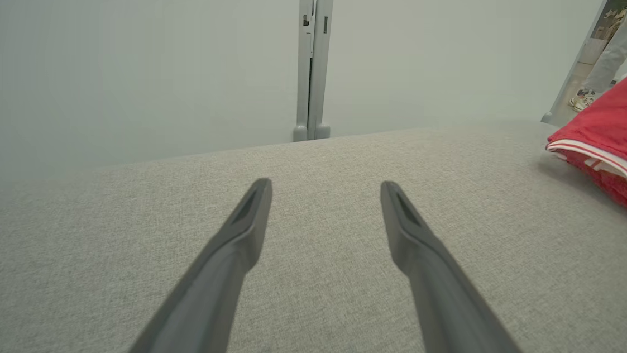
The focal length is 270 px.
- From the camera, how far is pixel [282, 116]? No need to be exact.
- ~72 centimeters.
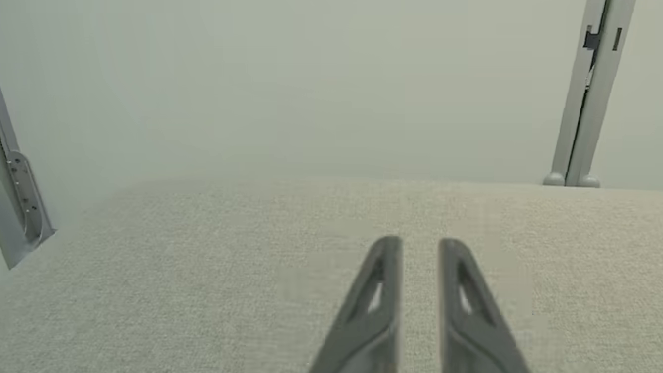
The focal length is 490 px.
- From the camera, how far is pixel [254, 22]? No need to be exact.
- ~82 centimeters.
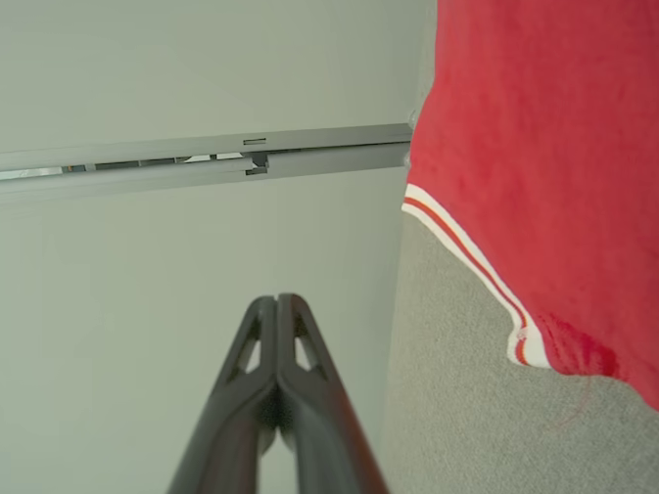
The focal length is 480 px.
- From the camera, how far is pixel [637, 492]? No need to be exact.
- ~21 centimeters.
